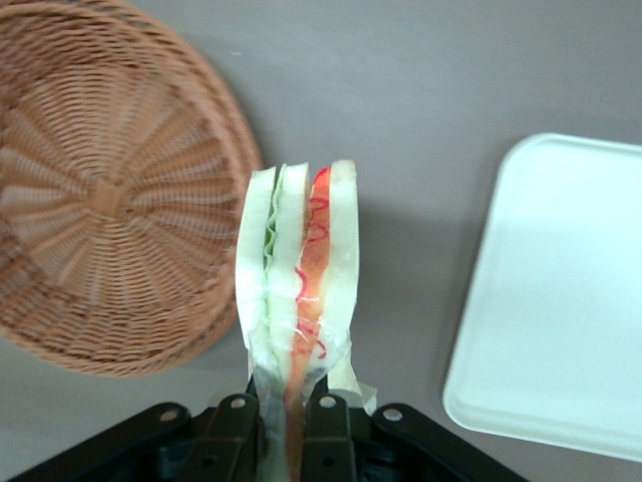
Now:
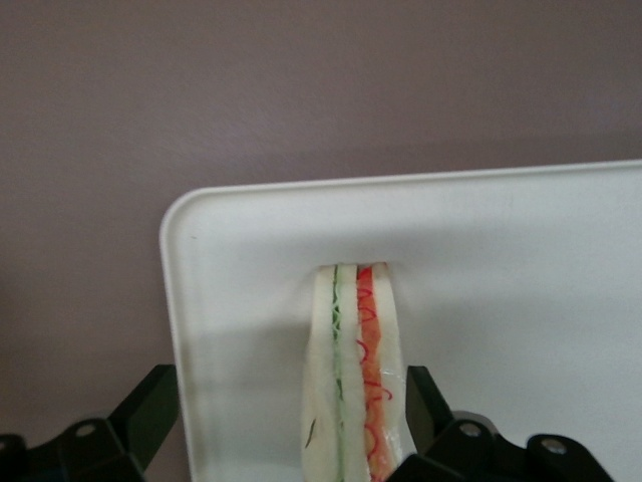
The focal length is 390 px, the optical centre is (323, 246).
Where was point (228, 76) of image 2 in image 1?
[600, 38]
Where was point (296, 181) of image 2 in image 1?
[621, 143]
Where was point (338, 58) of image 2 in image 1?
out of view
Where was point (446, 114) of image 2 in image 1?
out of view
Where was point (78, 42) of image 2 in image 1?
out of view
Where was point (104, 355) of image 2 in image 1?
[407, 250]
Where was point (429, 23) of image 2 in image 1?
out of view
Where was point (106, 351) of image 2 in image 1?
[409, 247]
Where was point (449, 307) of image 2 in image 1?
out of view
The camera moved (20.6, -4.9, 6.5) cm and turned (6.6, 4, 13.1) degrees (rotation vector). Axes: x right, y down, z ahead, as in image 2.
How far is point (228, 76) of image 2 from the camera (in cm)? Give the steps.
Same point in image 1: (600, 38)
Lens distortion: small
Without the rotation = (600, 38) rotated by (-6.6, -4, -13.1) degrees = (503, 51)
Disparity in x = 503 − 228 = 275 px
Pixels from centre = 503 − 323 = 180 px
Depth = (focal length × move right − pixels from centre × move ahead) ÷ disparity = (390 × 20.6 − 180 × 6.5) ÷ 275 = (8034 − 1170) ÷ 275 = 6864 ÷ 275 = 25.0 cm
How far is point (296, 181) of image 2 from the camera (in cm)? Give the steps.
Same point in image 1: (621, 143)
Lens distortion: small
Without the rotation = (621, 143) rotated by (-6.6, -4, -13.1) degrees = (549, 137)
Disparity in x = 549 − 296 = 253 px
Pixels from centre = 549 − 323 = 226 px
Depth = (focal length × move right − pixels from centre × move ahead) ÷ disparity = (390 × 20.6 − 226 × 6.5) ÷ 253 = (8034 − 1469) ÷ 253 = 6565 ÷ 253 = 25.9 cm
